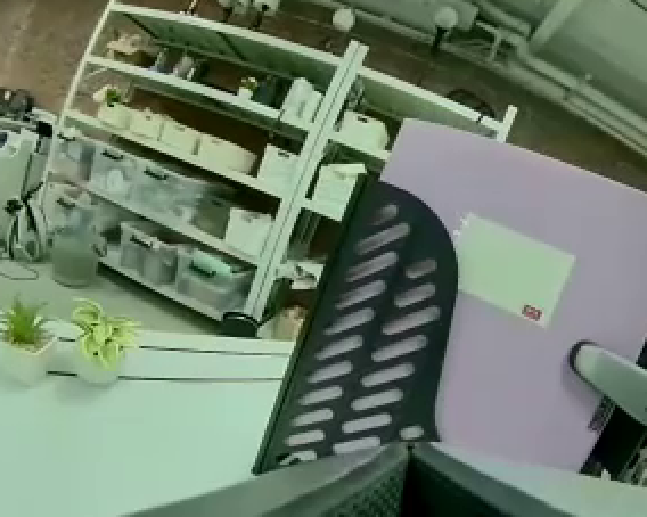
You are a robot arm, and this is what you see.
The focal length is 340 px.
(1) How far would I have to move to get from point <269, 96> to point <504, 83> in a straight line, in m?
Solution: 1.86
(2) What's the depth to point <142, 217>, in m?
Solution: 2.52
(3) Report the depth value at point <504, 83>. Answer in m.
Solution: 2.41
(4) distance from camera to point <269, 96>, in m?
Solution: 2.18
